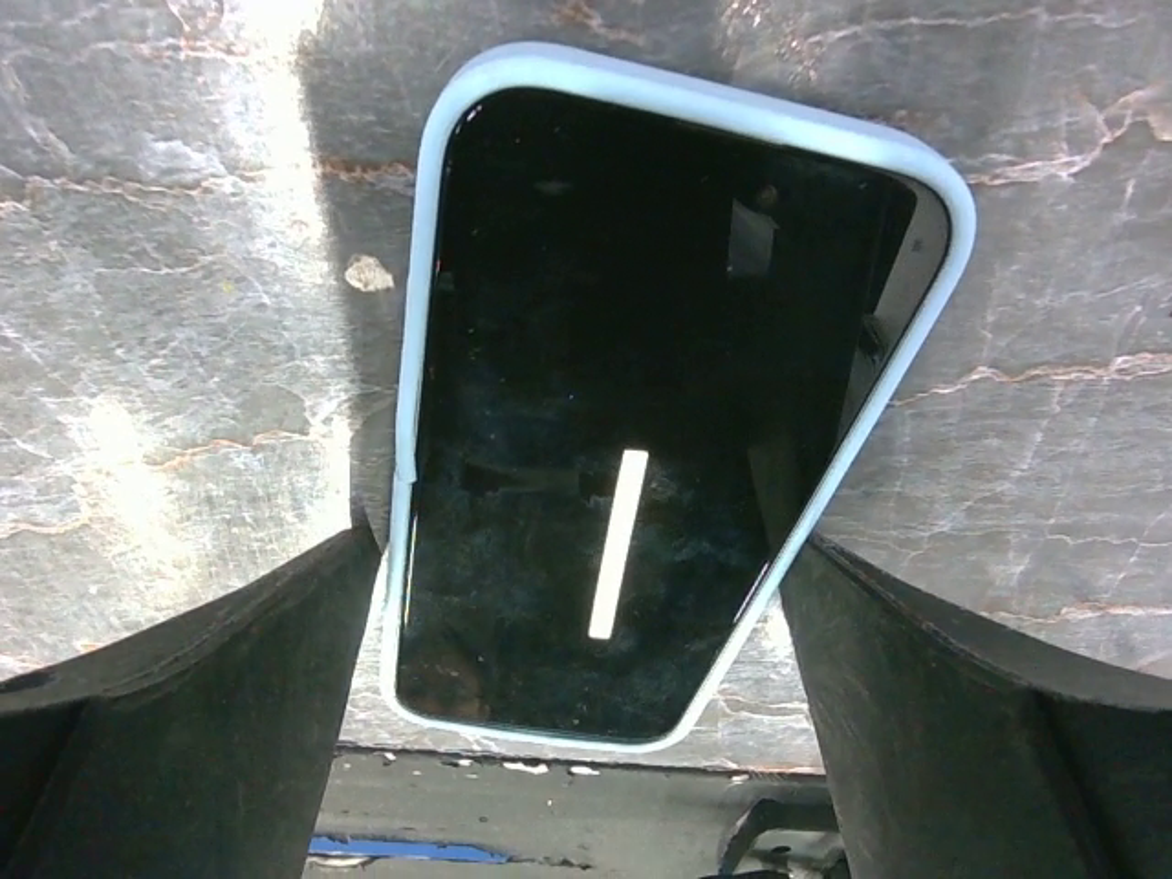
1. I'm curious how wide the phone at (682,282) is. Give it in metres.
roughly 0.078 m
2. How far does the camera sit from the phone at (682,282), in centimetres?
About 10.5 cm from the camera.
